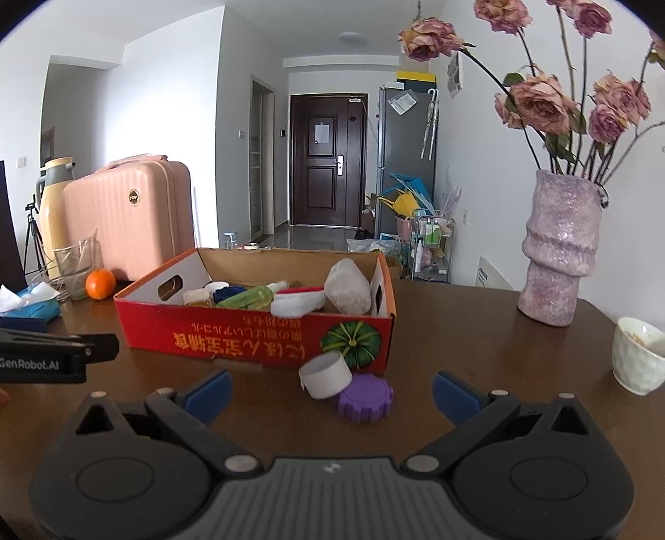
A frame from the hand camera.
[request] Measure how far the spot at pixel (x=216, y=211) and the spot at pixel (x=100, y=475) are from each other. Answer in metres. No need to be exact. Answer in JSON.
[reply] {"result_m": 2.97}
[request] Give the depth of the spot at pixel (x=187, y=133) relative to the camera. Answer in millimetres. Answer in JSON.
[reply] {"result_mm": 2360}
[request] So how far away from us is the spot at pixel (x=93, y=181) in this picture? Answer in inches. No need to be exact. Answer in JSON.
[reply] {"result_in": 17}
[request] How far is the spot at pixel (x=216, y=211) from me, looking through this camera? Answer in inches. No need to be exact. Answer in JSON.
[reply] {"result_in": 105}
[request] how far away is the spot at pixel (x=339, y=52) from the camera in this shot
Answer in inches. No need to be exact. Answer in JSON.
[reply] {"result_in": 131}
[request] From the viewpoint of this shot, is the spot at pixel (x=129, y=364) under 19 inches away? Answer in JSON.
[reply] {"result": true}
